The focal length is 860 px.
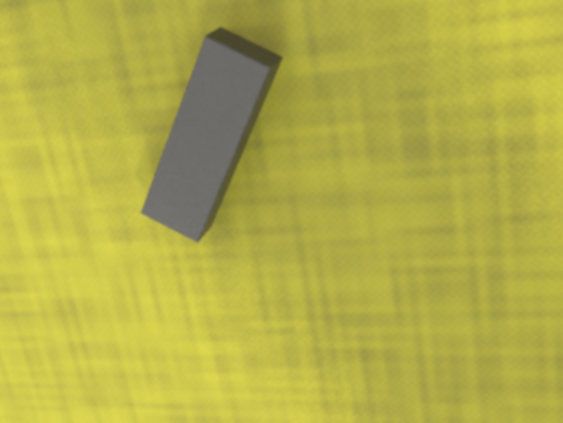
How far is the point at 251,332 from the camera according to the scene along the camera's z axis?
0.256 metres

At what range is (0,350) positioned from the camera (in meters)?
0.285

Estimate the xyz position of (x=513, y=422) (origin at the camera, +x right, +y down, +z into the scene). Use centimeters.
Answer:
(6.6, 6.0, 24.4)

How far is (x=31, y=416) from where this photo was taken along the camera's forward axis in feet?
0.960

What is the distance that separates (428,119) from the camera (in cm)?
21.8

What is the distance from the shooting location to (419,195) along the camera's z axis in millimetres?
226

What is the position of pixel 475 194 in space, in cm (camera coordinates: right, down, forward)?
(4.9, -0.4, 22.2)

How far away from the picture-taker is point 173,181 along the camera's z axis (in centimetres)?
22.9

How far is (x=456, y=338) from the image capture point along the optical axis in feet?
0.784

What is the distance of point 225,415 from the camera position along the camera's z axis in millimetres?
270
